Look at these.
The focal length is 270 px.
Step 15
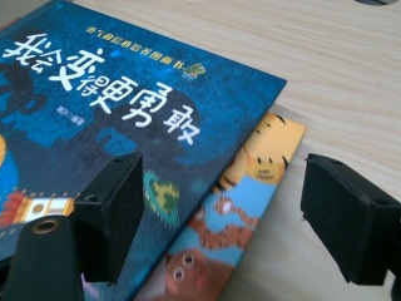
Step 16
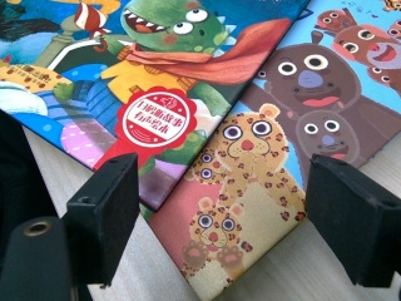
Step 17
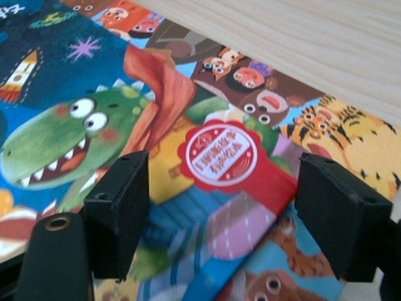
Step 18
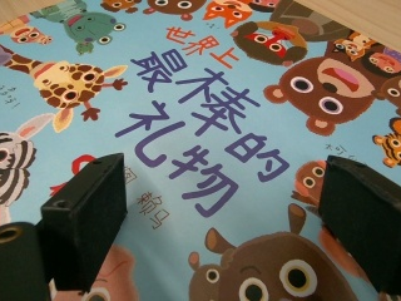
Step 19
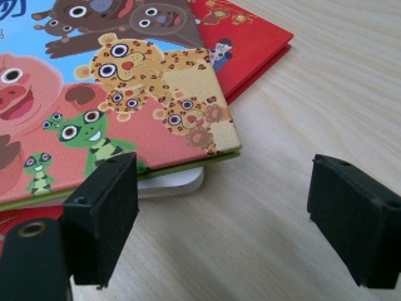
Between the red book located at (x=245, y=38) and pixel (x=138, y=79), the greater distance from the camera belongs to the red book located at (x=245, y=38).
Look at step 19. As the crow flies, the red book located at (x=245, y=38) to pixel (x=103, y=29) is 8.0 centimeters.
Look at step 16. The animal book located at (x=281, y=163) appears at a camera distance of 11.7 centimeters.
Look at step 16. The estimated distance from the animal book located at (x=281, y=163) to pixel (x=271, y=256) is 4.6 centimeters.
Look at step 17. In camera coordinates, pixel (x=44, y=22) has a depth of 18.5 centimeters.
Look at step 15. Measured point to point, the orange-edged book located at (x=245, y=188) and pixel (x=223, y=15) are 20.5 centimeters apart.
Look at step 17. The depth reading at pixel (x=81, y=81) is 15.1 centimeters.
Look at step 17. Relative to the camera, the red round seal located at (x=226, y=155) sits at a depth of 12.0 centimeters.
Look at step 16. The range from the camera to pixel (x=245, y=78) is 13.8 centimeters.
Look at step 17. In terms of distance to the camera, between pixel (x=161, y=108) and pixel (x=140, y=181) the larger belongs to pixel (x=161, y=108).
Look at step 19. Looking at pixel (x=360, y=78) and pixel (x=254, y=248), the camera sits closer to pixel (x=254, y=248).
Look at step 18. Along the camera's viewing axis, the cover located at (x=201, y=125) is 12.5 centimeters out.
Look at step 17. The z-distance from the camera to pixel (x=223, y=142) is 12.4 centimeters.
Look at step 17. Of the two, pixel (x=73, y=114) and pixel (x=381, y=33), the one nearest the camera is pixel (x=73, y=114).
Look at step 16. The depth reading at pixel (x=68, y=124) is 11.0 centimeters.
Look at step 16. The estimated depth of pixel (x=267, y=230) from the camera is 10.3 centimeters.
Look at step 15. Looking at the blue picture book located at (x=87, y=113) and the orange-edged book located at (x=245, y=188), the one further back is the blue picture book.
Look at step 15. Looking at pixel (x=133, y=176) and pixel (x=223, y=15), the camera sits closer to pixel (x=133, y=176).
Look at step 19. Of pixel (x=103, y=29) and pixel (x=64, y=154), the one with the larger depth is pixel (x=103, y=29).
